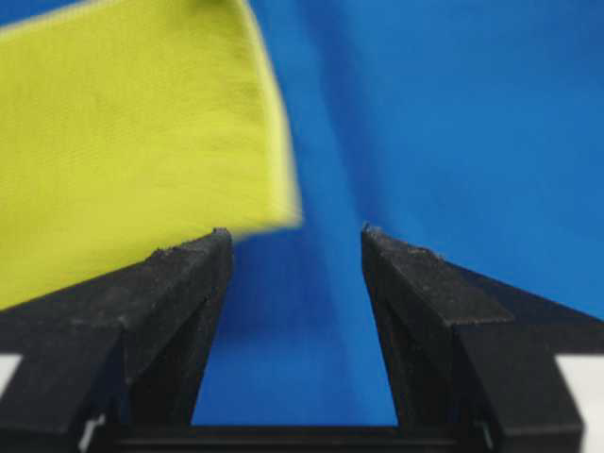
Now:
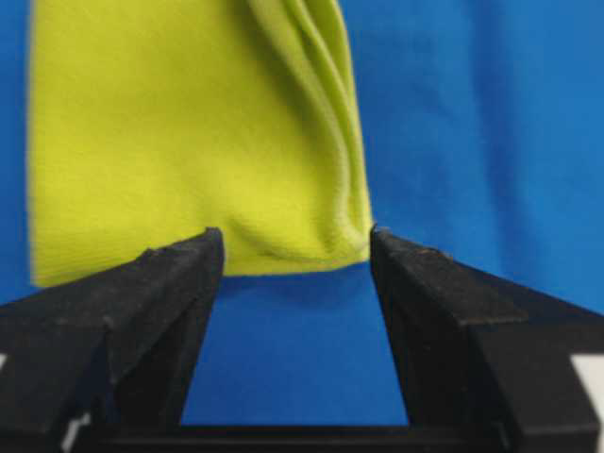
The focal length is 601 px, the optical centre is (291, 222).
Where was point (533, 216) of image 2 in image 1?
hidden
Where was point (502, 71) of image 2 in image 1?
[353, 95]
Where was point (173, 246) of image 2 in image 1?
on the gripper
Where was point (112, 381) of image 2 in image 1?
on the gripper
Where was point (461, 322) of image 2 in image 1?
on the gripper
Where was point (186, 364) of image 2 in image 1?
on the gripper
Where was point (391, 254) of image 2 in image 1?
on the gripper
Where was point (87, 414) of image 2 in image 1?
on the gripper
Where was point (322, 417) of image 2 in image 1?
out of view
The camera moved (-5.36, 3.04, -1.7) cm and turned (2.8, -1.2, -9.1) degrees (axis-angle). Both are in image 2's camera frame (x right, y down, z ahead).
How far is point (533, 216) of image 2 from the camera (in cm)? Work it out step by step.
Match in image 1: hidden, so can't triangulate
Estimated depth ≈ 24.0 cm
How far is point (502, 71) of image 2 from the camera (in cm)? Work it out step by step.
Match in image 1: (353, 95)
Lens distortion: small
Corrected for the turn = (353, 95) rotated by (-2.8, 1.2, 9.1) degrees = (382, 137)
Parallax in x = 382 - 502 = -120 px
Pixels from centre = 382 - 291 = 91 px
Depth = (focal length * move right - pixels from centre * move ahead) / parallax = (601 * (-5.36) - 91 * (-1.7)) / (-120) = (-3221.36 - (-154.7)) / (-120) = -3066.66 / (-120) = 25.6 cm
